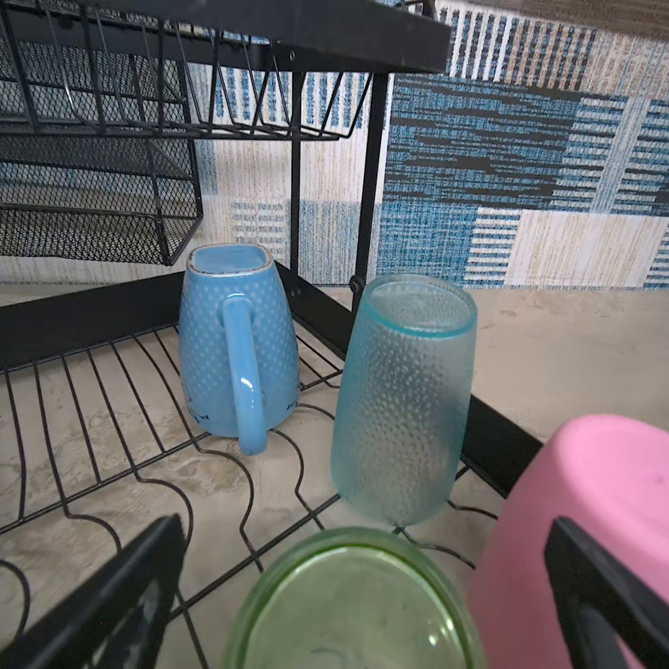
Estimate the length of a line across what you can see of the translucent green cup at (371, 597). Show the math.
Real span ≈ 5.5 cm
Edge pixels: (246, 597), (460, 597)
Span in the image = 460 - 246 = 214 px
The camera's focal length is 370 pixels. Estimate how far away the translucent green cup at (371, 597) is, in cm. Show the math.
Distance from the camera = focal length × real span / span in the image = 370 × 5.5 / 214 = 9.5 cm
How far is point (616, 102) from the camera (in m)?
0.492
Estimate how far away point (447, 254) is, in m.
0.553
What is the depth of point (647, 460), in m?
0.125
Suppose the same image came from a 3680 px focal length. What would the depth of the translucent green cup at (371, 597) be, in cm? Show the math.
Distance from the camera = focal length × real span / span in the image = 3680 × 5.5 / 214 = 94.6 cm
